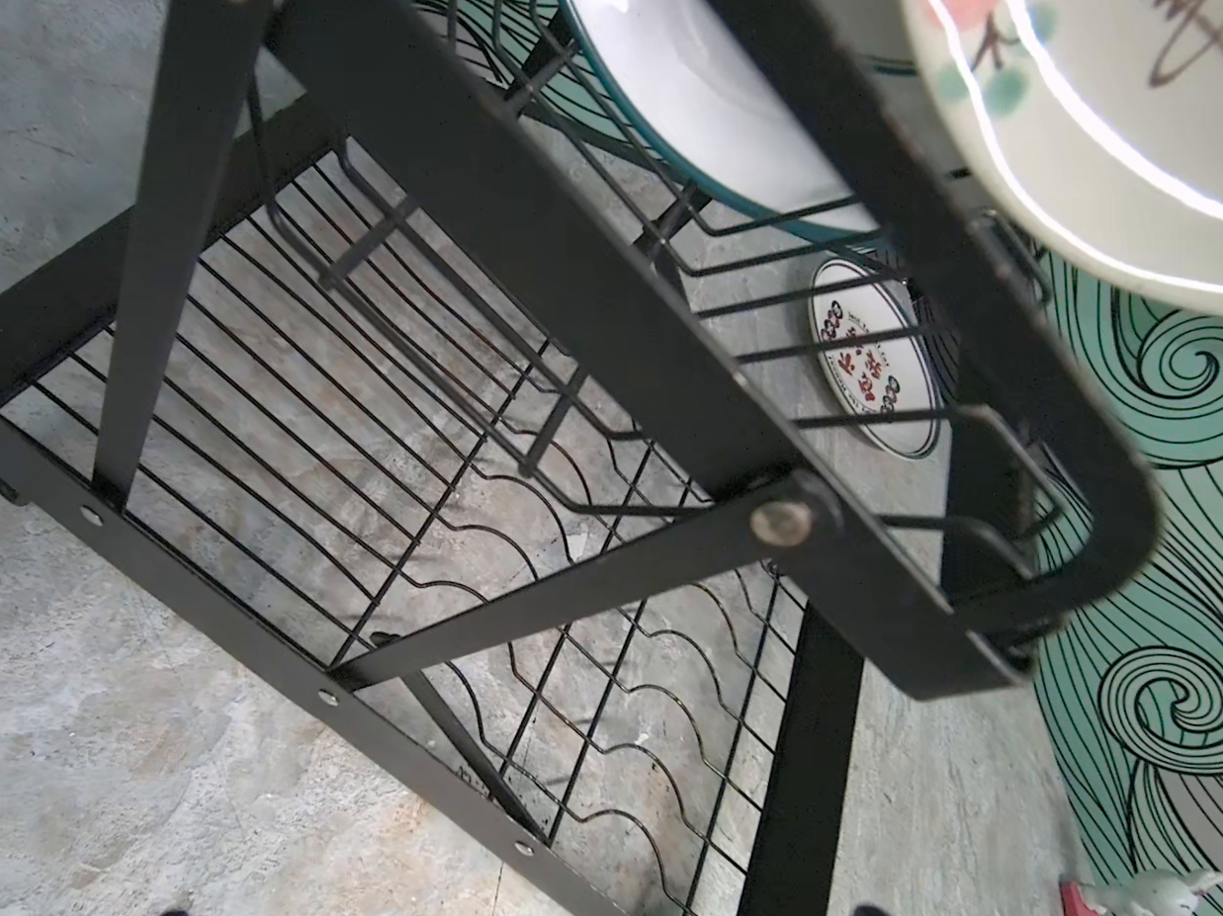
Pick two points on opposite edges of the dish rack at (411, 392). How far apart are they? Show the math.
Physical size ≈ 15.0 cm
Opposite edges: (161, 52), (998, 686)
Size in the image = √((998 − 161)² + (686 − 52)²) = 1050 px
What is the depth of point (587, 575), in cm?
12.9
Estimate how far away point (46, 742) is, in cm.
23.9
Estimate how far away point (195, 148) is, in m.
0.096
